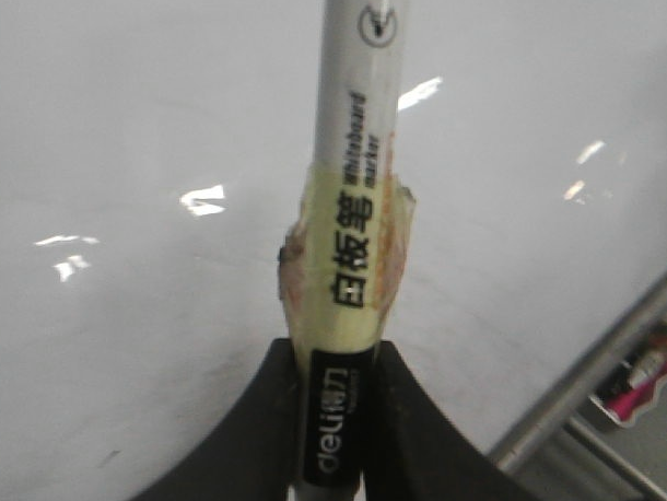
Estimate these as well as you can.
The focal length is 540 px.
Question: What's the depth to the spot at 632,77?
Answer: 27.2 cm.

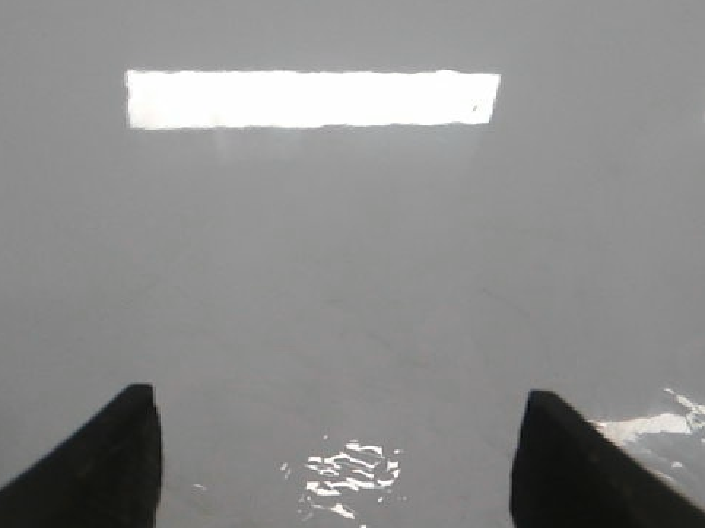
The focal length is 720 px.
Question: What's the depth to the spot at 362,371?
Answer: 23.9 cm.

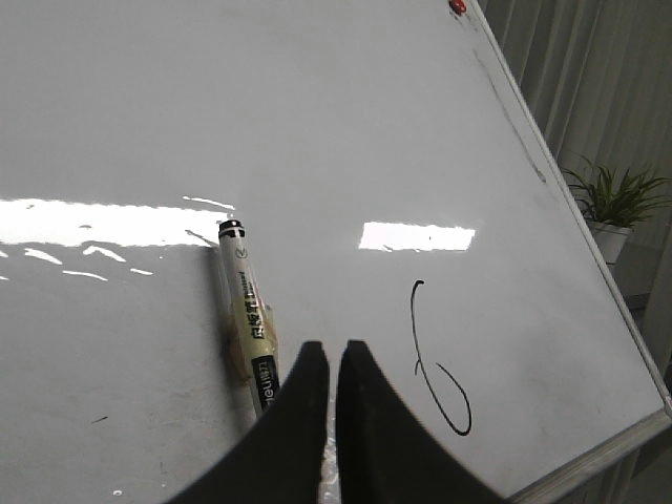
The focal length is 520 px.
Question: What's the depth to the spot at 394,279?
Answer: 38.0 cm.

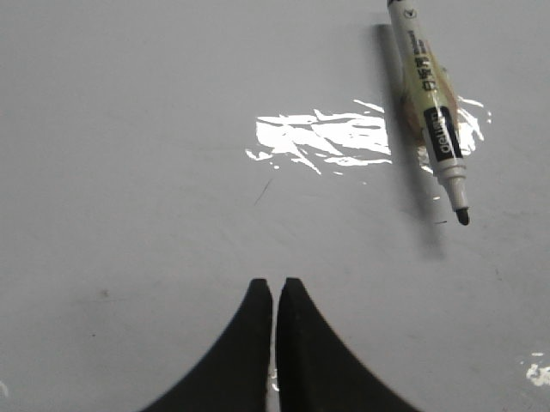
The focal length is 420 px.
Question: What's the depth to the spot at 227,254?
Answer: 20.0 cm.

